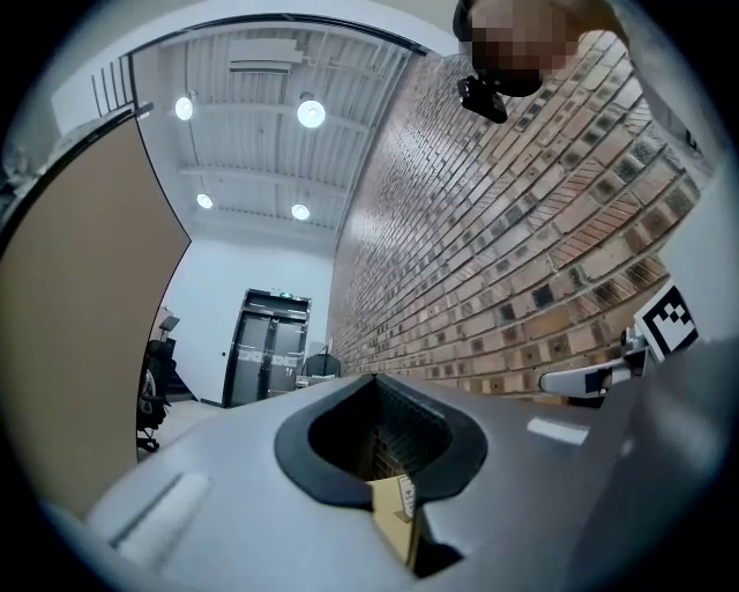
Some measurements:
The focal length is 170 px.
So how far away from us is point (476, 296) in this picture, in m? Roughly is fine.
~0.5 meters.
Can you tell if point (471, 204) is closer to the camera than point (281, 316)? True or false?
True.
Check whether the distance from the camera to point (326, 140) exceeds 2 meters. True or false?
True.
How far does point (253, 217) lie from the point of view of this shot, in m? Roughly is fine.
~4.9 meters.
